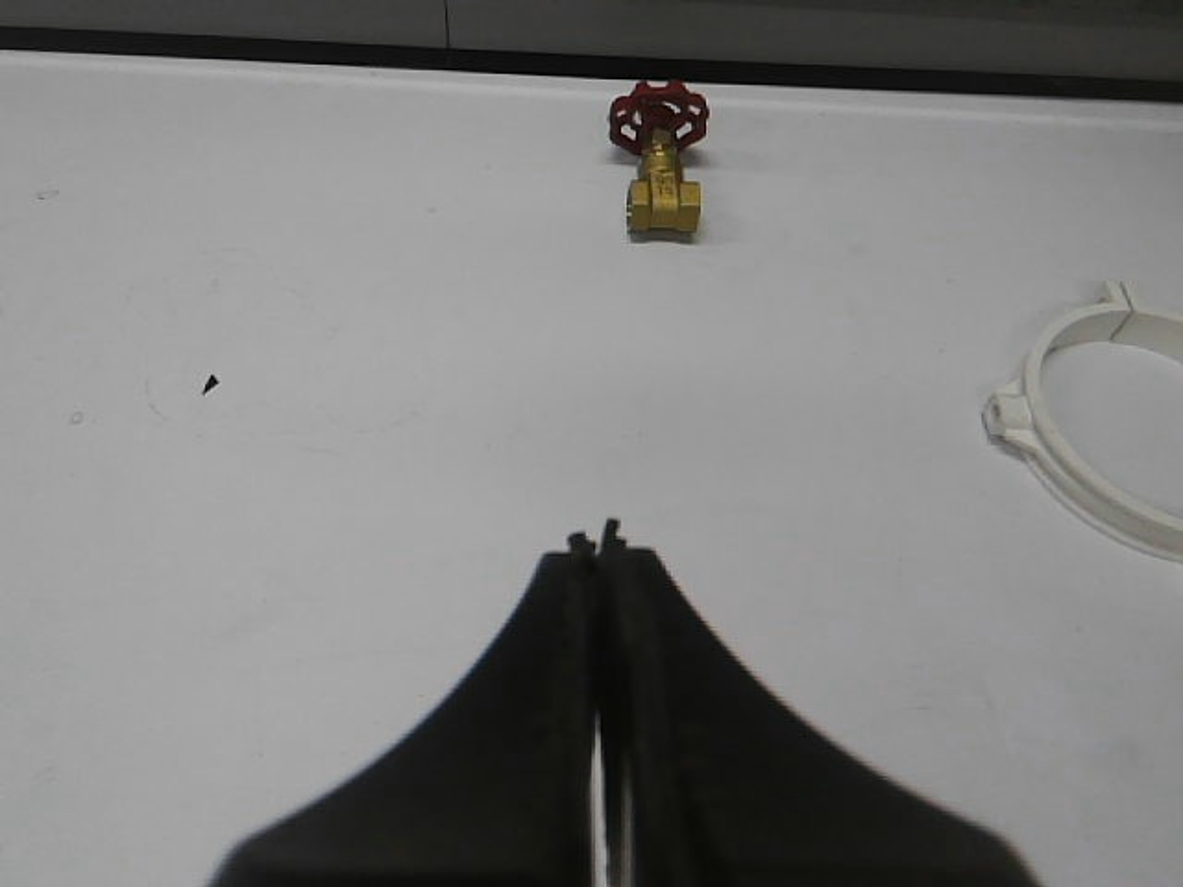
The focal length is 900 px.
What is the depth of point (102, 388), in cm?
38.0
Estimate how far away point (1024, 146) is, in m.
0.513
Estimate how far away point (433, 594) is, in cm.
33.5
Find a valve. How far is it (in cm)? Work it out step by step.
Position in the image: (655, 121)
Edges: (654, 229), (659, 85)
Span in the image = sqrt((659 - 654)^2 + (229 - 85)^2) = 144 px
Actual span: about 7.3 cm
Depth = focal length * actual span / span in the image = 900 * 7.3 / 144 = 45.6 cm
